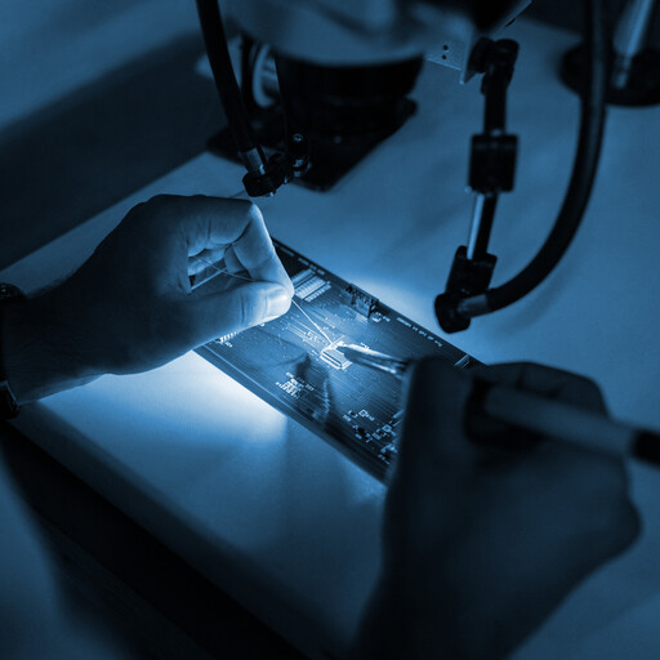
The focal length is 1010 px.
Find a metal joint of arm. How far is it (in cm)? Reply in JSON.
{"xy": [482, 181], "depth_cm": 50.5}
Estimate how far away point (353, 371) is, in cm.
62.9
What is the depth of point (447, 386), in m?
0.506
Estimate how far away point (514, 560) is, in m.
0.497
